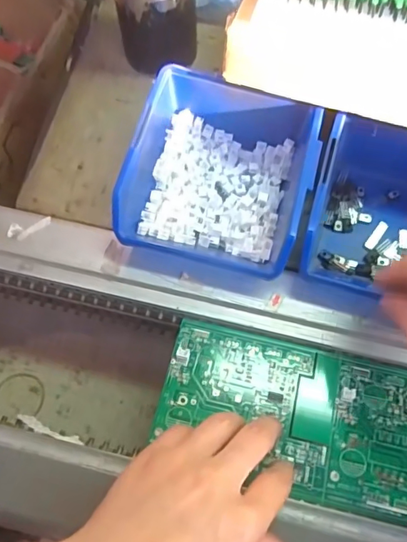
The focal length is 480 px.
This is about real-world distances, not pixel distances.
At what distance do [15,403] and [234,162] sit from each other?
0.874 feet

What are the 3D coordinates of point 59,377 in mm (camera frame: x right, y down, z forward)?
(-123, 91, 417)

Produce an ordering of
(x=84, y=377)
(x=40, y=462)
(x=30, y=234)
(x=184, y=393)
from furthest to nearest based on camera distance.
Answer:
(x=84, y=377) > (x=30, y=234) > (x=184, y=393) > (x=40, y=462)

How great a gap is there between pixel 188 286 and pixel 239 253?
0.143ft

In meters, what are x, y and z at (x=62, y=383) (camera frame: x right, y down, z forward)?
(-0.120, 0.096, 0.415)

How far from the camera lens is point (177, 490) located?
0.219 m

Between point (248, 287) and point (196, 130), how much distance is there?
133mm

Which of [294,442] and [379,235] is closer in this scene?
[294,442]

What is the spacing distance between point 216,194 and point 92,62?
6.88 inches

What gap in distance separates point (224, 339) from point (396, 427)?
124 mm

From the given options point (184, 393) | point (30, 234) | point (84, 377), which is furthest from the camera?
point (84, 377)

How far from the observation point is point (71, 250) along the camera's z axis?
0.341 m

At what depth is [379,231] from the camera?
0.363 m

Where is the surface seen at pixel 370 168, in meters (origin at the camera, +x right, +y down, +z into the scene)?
(0.131, -0.080, 0.379)

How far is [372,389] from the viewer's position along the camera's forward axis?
0.314 meters

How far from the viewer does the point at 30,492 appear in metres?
0.274

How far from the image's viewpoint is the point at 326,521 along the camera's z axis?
10.61 inches

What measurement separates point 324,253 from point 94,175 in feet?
0.627

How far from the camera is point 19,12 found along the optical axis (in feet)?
1.923

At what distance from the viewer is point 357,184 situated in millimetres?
378

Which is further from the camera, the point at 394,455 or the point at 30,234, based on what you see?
the point at 30,234

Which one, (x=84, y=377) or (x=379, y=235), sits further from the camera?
(x=84, y=377)

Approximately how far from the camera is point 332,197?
37.4 cm
